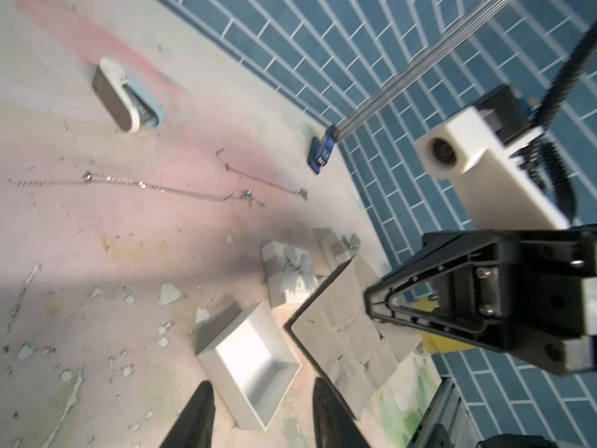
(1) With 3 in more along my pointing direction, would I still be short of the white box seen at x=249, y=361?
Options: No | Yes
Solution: Yes
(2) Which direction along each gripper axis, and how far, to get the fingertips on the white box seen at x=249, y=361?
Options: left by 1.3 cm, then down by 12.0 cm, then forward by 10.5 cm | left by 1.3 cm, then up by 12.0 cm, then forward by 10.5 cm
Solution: left by 1.3 cm, then down by 12.0 cm, then forward by 10.5 cm
